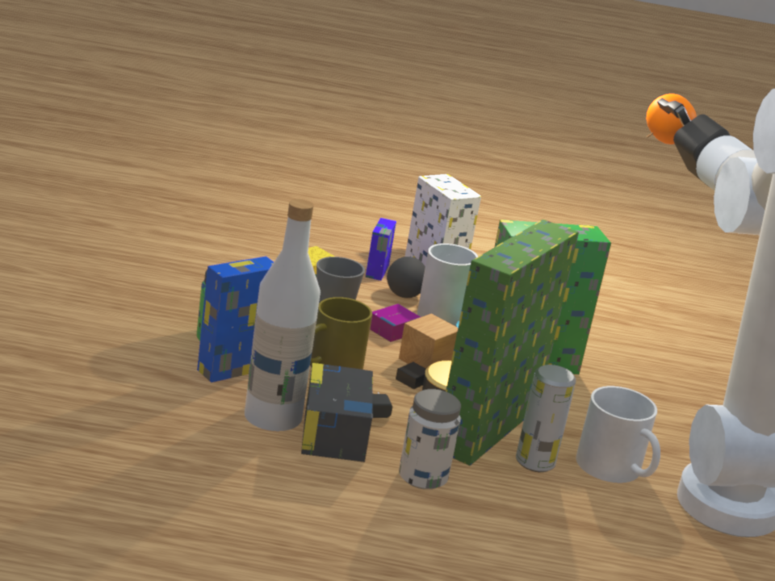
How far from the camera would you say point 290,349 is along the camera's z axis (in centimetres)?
162.9

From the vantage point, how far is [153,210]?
2.264 m

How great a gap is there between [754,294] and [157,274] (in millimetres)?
928

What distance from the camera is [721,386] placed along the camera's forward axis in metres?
1.983

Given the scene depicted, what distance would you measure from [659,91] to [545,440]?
6.734 feet

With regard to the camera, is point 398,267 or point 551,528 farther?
point 398,267

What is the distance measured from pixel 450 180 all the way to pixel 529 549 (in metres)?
0.821

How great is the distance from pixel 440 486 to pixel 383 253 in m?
0.591

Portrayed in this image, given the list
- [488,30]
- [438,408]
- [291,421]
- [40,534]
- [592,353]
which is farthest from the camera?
[488,30]

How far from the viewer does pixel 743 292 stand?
7.648ft

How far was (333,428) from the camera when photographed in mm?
1622

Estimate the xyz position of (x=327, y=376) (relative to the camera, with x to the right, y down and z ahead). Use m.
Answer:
(-0.078, 0.111, 1.693)

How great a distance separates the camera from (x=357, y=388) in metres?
1.676

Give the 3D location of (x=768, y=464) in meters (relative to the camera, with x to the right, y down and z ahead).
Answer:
(0.464, 0.212, 1.592)

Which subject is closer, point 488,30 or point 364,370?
point 364,370

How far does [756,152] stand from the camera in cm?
154.9

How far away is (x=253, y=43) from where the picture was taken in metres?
3.327
